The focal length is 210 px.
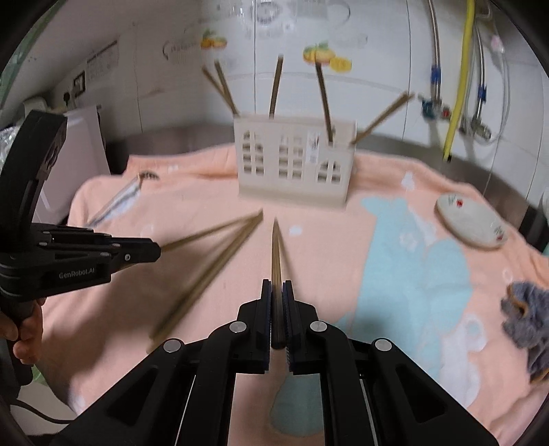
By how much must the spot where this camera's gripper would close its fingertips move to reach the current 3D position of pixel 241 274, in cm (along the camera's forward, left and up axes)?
(9.9, 3.7, -0.8)

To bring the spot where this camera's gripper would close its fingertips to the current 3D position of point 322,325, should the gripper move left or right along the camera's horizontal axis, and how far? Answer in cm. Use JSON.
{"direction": "right", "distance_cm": 1.9}

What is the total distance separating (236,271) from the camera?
232 mm

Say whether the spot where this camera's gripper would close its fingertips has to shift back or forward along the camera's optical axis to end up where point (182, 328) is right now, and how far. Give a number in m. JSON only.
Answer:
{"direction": "forward", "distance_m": 0.042}

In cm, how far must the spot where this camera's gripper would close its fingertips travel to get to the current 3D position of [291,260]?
11.9

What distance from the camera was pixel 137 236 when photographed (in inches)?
11.02

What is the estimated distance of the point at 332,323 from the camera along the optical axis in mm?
180

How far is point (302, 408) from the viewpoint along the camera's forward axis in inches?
4.62

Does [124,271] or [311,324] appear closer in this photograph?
[311,324]

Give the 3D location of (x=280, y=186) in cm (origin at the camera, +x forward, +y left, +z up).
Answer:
(34.0, -1.0, 7.7)

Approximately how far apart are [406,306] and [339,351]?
175mm

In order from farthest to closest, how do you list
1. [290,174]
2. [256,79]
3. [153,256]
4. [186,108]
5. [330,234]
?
[186,108] → [256,79] → [290,174] → [330,234] → [153,256]

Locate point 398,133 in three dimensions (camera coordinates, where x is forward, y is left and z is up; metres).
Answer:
(0.367, -0.274, 0.219)

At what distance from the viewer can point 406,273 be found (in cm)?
22.3

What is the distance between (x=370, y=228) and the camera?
0.301 m

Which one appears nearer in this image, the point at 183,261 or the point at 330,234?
the point at 183,261

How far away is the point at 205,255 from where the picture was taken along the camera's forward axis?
0.822ft

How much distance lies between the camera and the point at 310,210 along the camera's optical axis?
1.105 ft

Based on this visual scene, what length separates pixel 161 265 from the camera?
234mm

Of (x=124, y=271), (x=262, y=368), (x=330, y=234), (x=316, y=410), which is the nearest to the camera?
(x=262, y=368)

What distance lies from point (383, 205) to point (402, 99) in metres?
0.207

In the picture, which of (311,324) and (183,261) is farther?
(183,261)

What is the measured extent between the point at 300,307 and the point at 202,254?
18.6cm

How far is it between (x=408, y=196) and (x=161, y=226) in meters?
0.481

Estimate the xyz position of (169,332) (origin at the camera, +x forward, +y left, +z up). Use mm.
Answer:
(165, 98, -93)

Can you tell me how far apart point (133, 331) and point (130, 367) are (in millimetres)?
40

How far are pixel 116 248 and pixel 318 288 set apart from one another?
192mm
